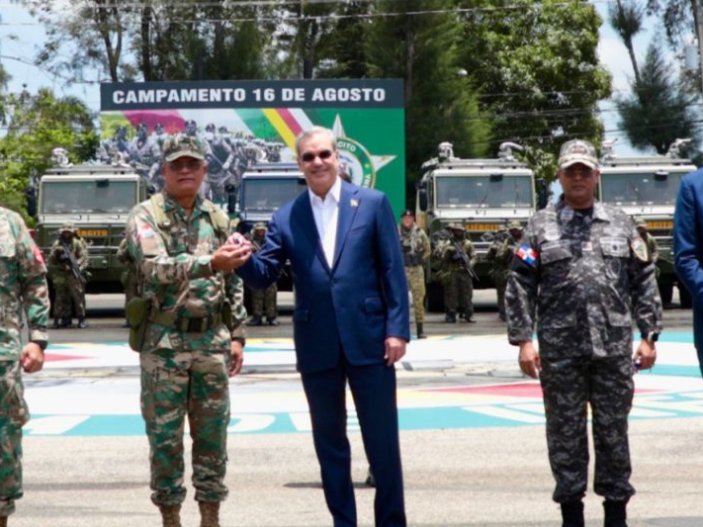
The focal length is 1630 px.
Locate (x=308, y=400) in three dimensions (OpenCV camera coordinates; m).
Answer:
(-0.18, 0.59, 6.98)

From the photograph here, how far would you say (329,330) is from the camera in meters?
6.86

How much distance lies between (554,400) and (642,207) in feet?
71.5

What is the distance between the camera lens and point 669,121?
179 feet

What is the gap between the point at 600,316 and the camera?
22.6 ft

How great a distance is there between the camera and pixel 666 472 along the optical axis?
370 inches

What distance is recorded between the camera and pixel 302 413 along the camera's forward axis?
1245 cm

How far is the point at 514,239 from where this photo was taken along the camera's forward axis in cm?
2562

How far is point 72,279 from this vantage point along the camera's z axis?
25.3 metres

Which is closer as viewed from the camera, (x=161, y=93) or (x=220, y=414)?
(x=220, y=414)

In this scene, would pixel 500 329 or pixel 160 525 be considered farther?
pixel 500 329

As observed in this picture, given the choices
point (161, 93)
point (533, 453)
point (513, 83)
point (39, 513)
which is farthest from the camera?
point (513, 83)

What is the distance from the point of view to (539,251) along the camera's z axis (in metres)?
7.02

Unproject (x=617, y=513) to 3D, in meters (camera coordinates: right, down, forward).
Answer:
(1.11, 1.05, 6.88)

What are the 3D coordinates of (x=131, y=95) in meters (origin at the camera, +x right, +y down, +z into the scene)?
(-4.62, -3.54, 34.23)

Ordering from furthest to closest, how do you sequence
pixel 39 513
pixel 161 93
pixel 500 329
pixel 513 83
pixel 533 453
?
pixel 513 83 → pixel 161 93 → pixel 500 329 → pixel 533 453 → pixel 39 513

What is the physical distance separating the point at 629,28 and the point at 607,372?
5049cm

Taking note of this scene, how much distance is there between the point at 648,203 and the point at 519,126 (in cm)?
3137

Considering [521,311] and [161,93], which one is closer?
[521,311]

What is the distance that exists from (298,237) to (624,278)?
1.40 metres

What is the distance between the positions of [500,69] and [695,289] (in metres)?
53.2

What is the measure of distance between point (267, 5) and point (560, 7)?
415 inches

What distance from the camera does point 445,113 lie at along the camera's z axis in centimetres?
5413
